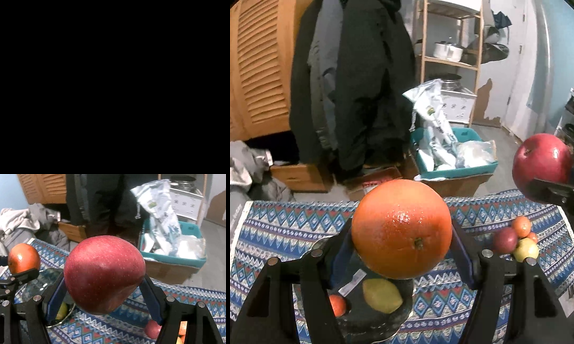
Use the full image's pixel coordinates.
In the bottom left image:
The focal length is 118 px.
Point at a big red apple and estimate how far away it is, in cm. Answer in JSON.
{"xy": [104, 274], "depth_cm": 8.0}
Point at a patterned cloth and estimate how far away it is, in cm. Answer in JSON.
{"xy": [108, 335], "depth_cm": 26.7}
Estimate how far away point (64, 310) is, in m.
0.311
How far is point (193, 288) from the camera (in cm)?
29.5
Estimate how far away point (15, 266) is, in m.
0.143
